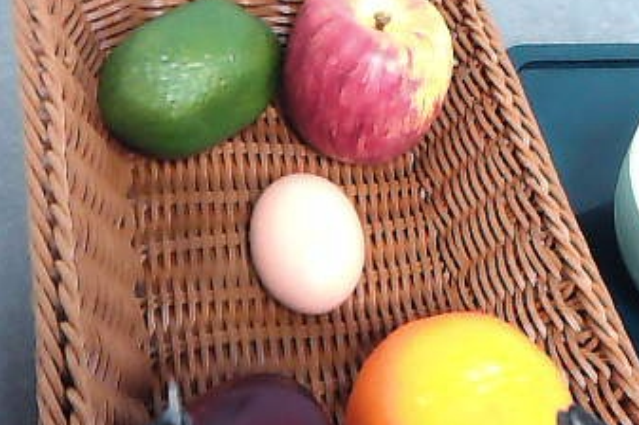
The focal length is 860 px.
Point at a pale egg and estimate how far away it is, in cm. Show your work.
Pixel: (308, 234)
Edges: (306, 175), (306, 312)
Apparent size = 312 − 175 = 137 px
Physical size ≈ 5.5 cm
Distance = focal length × physical size / apparent size = 860 × 5.5 / 137 = 34.5 cm
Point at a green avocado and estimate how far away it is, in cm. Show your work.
Pixel: (190, 78)
Edges: (105, 123), (273, 34)
Apparent size = √((273 − 105)² + (123 − 34)²) = 190 px
Physical size ≈ 7.7 cm
Distance = focal length × physical size / apparent size = 860 × 7.7 / 190 = 34.9 cm
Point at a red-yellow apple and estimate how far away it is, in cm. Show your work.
Pixel: (370, 44)
Edges: (289, 46), (442, 97)
Apparent size = √((442 − 289)² + (97 − 46)²) = 161 px
Physical size ≈ 6.6 cm
Distance = focal length × physical size / apparent size = 860 × 6.6 / 161 = 35.3 cm
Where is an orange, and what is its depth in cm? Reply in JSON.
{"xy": [452, 424], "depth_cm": 27.2}
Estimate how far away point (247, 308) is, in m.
0.34
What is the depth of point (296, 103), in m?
0.36
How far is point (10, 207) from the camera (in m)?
0.35
